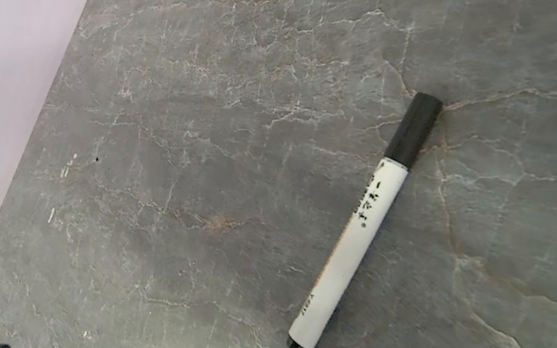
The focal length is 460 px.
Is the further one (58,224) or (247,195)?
(58,224)

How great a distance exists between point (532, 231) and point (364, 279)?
0.074m

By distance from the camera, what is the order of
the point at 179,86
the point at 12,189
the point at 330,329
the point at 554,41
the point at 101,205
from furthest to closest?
the point at 12,189 > the point at 101,205 > the point at 179,86 > the point at 330,329 > the point at 554,41

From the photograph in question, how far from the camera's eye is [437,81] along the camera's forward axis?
25.3cm

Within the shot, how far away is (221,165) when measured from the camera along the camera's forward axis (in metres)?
0.336

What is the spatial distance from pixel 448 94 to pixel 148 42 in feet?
1.010

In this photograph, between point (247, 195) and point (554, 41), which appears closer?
point (554, 41)

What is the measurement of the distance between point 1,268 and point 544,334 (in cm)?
56.4

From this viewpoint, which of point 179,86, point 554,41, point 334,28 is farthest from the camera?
point 179,86

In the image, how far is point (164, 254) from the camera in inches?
13.68

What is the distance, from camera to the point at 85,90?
514mm

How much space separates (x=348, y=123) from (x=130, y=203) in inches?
8.40

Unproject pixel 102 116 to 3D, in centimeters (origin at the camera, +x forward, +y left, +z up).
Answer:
(47.2, 19.1, 5.8)

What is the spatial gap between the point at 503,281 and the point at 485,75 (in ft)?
0.289

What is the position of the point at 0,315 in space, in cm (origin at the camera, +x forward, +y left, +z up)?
(50.8, 33.2, -15.9)

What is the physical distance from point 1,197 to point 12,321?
213 millimetres

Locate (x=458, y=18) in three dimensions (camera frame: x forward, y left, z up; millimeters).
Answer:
(255, -87, 75)

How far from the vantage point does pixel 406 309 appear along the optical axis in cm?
23.4

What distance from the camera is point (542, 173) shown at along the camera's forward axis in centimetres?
21.6

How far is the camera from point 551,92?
22.1 cm

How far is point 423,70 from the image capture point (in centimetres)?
25.9

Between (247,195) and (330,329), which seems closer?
(330,329)

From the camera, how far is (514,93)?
0.230 m
